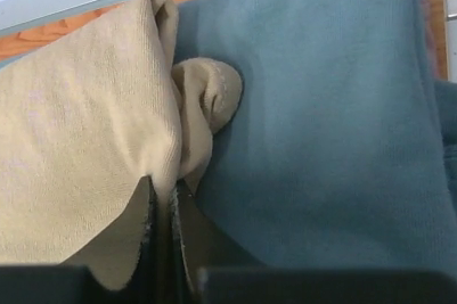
| tool tip to the beige cloth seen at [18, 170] along axis (inches) | 0.7 |
| side shift to align with the beige cloth (inches; count right as positive) | -2.2 |
